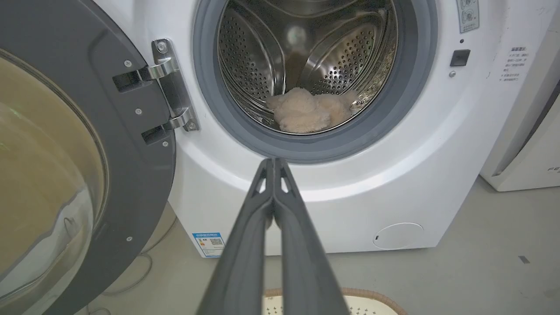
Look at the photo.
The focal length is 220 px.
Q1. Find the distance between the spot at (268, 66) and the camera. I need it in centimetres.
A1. 64.1 cm.

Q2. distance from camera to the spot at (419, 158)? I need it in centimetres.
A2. 37.2 cm.

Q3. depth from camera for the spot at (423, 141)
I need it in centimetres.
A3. 36.8 cm.

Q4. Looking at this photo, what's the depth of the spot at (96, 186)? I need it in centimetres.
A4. 24.2 cm.

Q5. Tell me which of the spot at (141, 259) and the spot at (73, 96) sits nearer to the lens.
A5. The spot at (73, 96).

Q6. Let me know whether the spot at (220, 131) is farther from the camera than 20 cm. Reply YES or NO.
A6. YES.

